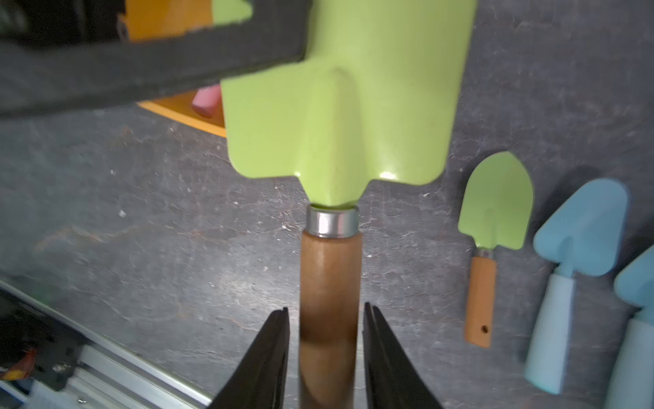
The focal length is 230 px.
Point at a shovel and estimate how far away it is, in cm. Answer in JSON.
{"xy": [498, 198], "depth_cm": 25.6}
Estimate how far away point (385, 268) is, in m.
0.27
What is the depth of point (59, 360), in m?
0.31
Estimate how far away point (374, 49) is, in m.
0.07
